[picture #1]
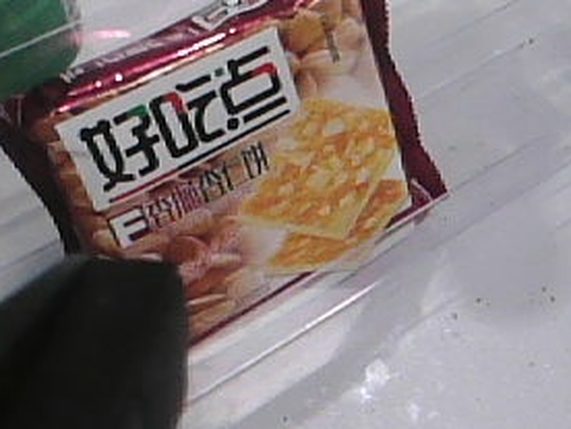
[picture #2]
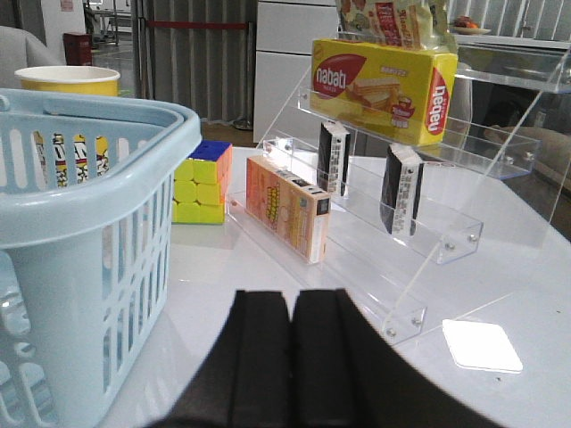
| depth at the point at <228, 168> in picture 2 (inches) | 24.4 |
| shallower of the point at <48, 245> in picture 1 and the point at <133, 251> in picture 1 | point at <133, 251> in picture 1 |
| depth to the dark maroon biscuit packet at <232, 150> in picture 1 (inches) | 14.2 |
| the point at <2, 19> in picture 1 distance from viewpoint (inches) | 13.6 |
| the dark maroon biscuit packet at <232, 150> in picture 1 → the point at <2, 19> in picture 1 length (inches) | 3.4 |
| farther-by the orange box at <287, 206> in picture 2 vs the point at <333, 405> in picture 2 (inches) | 17.0 |
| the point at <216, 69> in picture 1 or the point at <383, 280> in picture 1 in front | point at <216, 69> in picture 1 |
